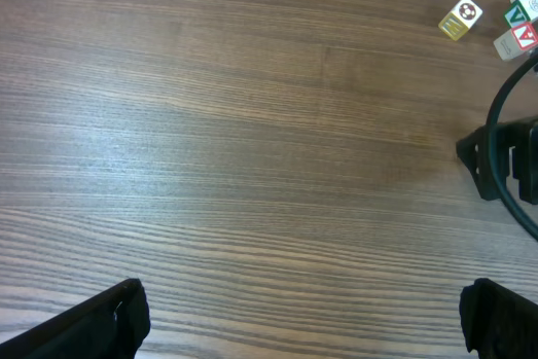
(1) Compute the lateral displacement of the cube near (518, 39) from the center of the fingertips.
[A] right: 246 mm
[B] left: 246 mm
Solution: A
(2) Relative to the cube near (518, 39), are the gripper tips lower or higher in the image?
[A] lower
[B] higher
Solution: A
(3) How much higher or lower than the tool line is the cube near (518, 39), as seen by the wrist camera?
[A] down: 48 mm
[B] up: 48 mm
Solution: B
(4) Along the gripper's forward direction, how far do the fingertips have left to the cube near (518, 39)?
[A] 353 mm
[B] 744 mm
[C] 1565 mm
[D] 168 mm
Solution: A
